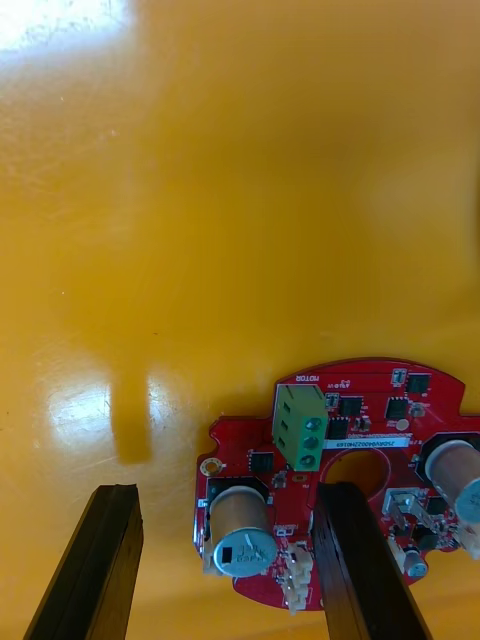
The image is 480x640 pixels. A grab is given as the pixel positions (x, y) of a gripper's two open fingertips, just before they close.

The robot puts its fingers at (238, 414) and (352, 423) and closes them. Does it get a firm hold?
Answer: Yes

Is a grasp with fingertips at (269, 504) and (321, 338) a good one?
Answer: No

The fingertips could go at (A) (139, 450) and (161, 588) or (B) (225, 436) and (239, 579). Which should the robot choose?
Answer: B

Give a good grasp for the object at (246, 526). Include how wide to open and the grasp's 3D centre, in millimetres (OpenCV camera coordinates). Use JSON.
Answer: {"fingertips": [[171, 524], [307, 499]], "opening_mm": 38, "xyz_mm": [3, 55, 107]}

